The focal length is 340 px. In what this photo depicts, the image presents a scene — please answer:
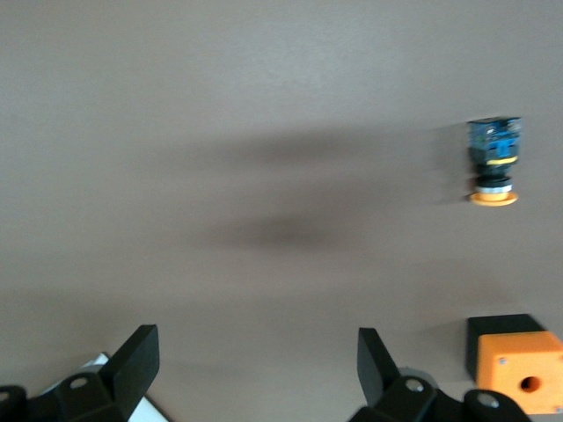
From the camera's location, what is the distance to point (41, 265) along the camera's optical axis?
0.409m

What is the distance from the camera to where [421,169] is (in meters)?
0.344

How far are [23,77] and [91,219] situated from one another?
157mm

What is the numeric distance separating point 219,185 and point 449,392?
38.5cm

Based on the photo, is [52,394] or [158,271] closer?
[52,394]

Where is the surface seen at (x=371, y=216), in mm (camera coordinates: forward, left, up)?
(363, -94, -5)

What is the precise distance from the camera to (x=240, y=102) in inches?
13.22

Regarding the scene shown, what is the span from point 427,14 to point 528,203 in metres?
0.213

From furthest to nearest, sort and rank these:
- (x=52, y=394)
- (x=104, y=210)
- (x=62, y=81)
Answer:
(x=104, y=210) > (x=62, y=81) > (x=52, y=394)

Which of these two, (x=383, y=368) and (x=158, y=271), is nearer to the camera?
(x=383, y=368)

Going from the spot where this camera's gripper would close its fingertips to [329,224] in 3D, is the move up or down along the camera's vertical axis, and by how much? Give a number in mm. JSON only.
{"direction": "up", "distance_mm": 46}

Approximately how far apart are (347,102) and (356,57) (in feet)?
0.133

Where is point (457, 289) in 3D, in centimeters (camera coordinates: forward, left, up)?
(38.3, -19.7, -8.8)

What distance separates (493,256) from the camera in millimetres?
368

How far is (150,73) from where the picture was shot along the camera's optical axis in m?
0.332

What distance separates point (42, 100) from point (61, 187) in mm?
92

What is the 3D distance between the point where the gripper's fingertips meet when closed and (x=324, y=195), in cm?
21.7

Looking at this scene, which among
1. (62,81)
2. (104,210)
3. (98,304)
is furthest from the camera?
(98,304)

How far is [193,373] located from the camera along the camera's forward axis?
1.458ft

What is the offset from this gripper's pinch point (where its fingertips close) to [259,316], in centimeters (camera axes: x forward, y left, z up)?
(24.7, 1.8, -6.7)

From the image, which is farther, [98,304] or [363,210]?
[98,304]

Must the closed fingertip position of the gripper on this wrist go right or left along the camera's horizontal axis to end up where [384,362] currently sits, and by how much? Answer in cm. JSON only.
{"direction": "right", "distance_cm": 4.6}

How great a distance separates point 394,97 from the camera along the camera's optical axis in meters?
0.325

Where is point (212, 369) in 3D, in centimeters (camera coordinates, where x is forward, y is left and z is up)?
(44.0, 9.3, -20.5)

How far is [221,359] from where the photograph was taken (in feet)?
1.425

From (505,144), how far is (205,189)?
29.0 cm

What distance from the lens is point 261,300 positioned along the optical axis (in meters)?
0.404
